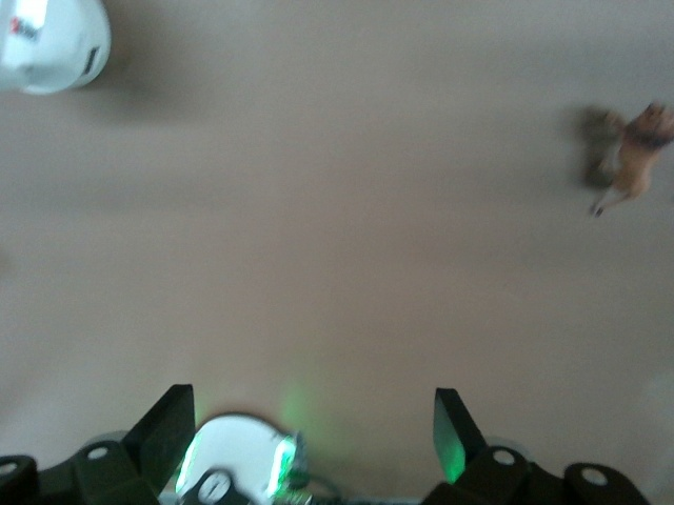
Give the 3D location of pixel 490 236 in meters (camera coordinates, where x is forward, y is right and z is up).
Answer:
(0.482, 0.177, 0.025)

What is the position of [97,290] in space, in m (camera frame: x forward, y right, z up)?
(0.547, -0.328, -0.046)

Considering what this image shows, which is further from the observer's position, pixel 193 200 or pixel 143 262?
pixel 143 262

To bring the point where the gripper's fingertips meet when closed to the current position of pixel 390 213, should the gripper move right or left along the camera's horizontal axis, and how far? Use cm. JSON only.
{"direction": "right", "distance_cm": 6.8}

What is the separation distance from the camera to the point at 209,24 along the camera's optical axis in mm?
381

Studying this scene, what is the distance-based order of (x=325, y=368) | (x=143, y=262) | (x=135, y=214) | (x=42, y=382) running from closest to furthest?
(x=135, y=214)
(x=143, y=262)
(x=325, y=368)
(x=42, y=382)

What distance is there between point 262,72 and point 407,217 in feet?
0.716

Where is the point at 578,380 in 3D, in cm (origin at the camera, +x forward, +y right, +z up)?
(59.6, 35.1, -18.2)

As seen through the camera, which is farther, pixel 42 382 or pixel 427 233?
pixel 42 382

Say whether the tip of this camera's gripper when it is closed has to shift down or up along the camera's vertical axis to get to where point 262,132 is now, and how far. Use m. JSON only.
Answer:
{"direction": "up", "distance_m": 0.194}

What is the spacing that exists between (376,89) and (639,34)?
243mm

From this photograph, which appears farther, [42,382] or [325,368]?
[42,382]

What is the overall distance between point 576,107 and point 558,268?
19.3 cm

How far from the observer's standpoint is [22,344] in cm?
60.6

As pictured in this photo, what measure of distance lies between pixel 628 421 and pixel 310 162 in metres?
0.636

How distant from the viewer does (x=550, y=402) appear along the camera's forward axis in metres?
0.622

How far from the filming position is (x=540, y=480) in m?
0.102

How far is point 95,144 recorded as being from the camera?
444 mm

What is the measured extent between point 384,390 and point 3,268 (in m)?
0.554

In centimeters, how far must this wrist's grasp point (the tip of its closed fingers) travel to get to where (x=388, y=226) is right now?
33.8

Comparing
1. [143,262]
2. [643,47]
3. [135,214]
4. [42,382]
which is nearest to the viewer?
[643,47]

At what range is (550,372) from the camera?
591 mm

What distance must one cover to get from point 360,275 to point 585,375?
0.371 metres

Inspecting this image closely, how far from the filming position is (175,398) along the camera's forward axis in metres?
0.136

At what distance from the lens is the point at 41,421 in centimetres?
70.0

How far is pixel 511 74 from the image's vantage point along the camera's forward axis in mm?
392

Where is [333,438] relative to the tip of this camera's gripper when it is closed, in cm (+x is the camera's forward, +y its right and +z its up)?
(52.3, -0.2, -24.4)
